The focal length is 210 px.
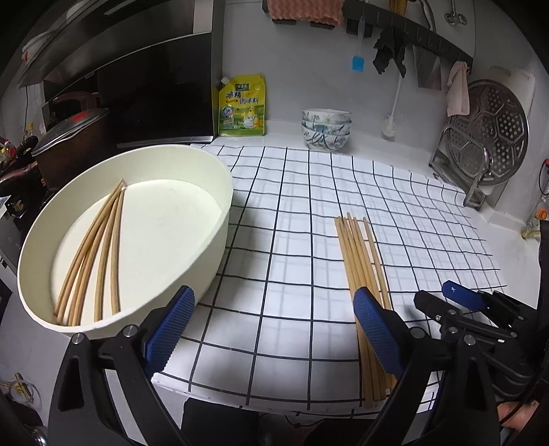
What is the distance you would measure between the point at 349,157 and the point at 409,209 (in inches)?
6.60

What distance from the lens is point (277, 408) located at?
0.387 feet

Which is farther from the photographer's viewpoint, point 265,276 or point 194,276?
point 265,276

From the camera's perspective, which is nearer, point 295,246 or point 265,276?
point 265,276

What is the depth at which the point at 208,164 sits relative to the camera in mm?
251

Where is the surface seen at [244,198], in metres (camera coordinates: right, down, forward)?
(-0.045, -0.047, 0.314)

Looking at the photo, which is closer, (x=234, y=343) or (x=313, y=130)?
(x=234, y=343)

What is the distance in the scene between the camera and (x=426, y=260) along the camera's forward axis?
24.5 cm

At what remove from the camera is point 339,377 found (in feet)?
0.464

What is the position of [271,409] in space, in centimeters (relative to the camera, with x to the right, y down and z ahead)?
(-0.2, 13.8, 11.8)

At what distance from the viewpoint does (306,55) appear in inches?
15.47

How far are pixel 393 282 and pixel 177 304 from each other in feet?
0.755

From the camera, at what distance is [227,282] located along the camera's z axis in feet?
0.684

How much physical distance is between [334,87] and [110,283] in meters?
0.610

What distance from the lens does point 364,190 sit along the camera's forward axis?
357mm

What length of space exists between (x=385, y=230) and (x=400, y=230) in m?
0.030

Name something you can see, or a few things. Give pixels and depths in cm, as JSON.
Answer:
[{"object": "checked cloth", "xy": [309, 206], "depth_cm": 31.0}, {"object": "cream basin", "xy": [209, 261], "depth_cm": 15.3}]

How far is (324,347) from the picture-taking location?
16.4cm
